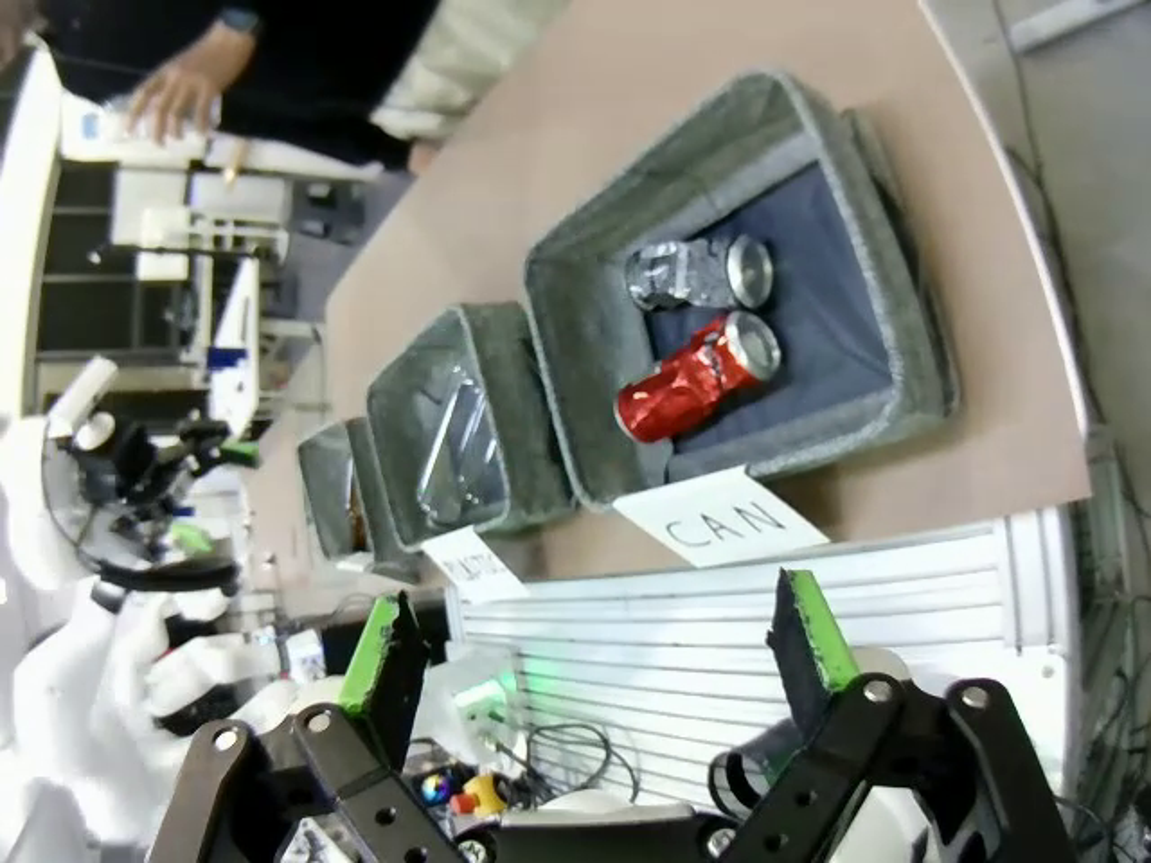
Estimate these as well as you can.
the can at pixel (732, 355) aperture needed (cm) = 4.8
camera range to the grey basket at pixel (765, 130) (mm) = 390
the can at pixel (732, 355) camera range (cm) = 42.1
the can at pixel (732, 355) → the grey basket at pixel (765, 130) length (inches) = 6.1
